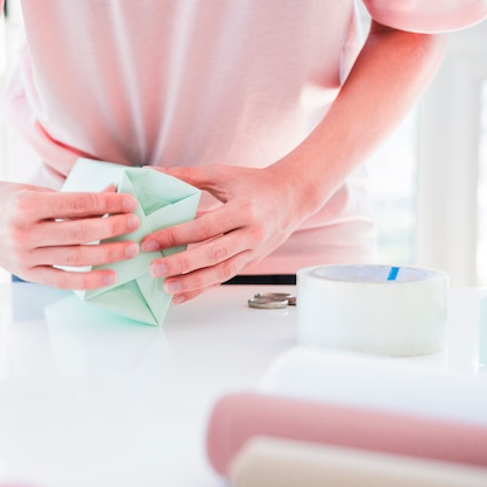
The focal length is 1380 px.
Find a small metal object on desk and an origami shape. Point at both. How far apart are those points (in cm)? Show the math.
Small metal object on desk: at (272, 301), depth ≈ 123.6 cm
Origami shape: at (153, 218), depth ≈ 113.9 cm
Difference across the image ≈ 12.9 cm
Depth difference = 123.6 - 113.9 = 9.7 cm
Straight-line distance = √(difference across the image² + depth difference²) = √(12.9² + 9.7²) = 16.1 cm
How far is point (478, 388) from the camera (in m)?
0.798
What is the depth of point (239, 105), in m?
1.370
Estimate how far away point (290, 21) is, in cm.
133.7
